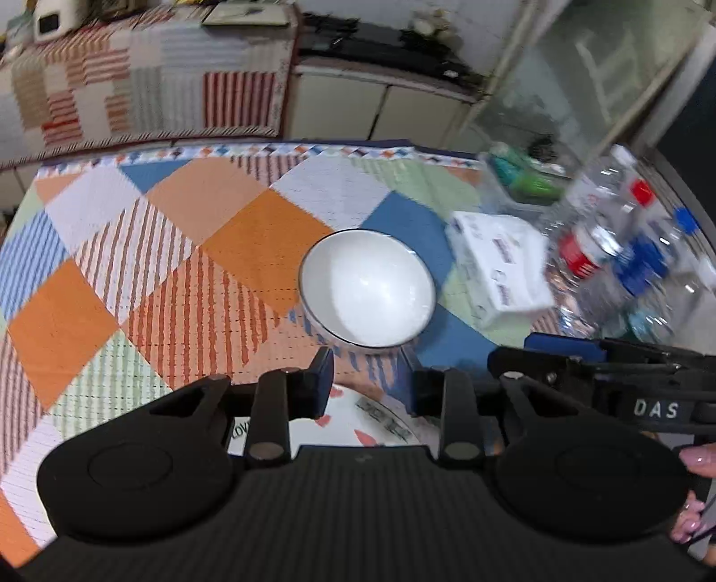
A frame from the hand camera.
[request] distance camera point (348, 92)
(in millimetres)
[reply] 1078 mm
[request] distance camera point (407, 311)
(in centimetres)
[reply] 31.2 cm
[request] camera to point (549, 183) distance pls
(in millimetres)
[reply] 404 mm
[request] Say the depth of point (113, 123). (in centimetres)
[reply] 86.7 cm
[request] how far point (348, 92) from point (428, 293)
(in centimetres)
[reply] 104.0 cm
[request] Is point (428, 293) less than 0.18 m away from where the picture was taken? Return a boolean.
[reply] False
